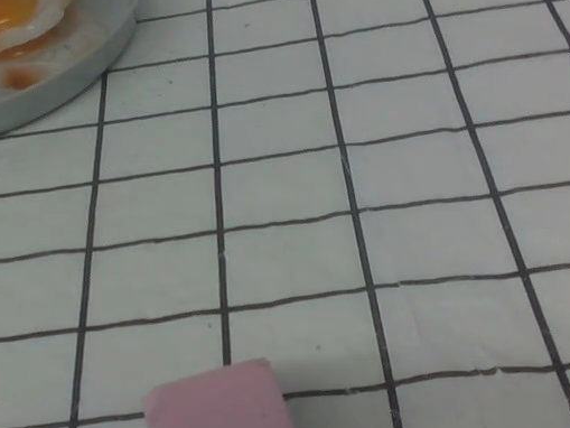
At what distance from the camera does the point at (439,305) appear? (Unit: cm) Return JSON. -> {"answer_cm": 32.4}
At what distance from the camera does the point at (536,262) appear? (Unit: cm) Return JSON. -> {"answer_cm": 33.4}
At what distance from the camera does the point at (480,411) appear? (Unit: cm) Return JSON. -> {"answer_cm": 29.1}
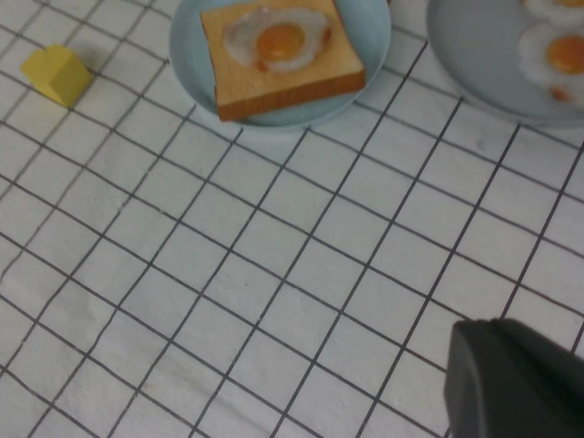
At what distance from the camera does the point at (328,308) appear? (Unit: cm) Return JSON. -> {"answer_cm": 40.1}
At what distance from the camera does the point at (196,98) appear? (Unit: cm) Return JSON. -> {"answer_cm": 46.0}
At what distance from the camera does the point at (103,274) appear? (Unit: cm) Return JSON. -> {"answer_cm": 42.4}
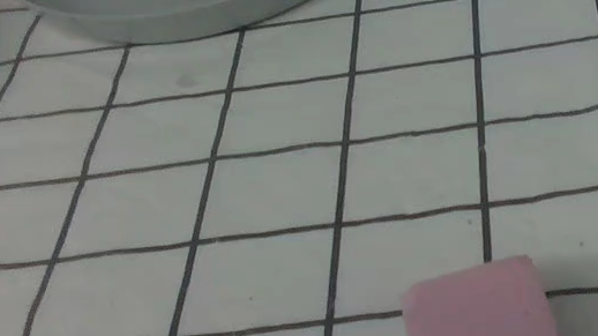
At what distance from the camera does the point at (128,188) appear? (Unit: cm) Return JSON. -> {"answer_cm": 38.3}
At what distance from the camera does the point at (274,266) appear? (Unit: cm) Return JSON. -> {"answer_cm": 33.5}
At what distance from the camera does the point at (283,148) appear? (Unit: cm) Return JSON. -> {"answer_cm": 37.7}
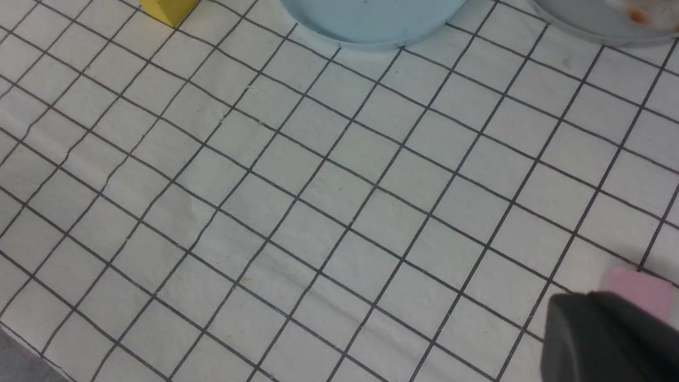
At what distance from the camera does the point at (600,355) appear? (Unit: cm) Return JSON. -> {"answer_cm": 8.8}
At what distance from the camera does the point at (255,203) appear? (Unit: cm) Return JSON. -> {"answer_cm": 45.1}
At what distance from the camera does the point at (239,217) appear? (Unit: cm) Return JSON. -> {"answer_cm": 44.9}
